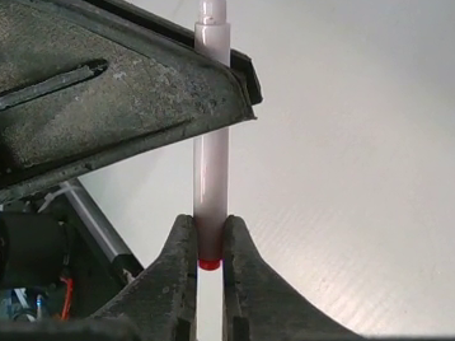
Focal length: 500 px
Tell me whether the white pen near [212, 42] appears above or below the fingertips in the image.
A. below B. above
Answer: B.
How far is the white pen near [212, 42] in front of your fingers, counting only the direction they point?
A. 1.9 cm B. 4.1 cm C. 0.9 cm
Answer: A.
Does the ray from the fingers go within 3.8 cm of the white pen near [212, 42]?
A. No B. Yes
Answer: A.
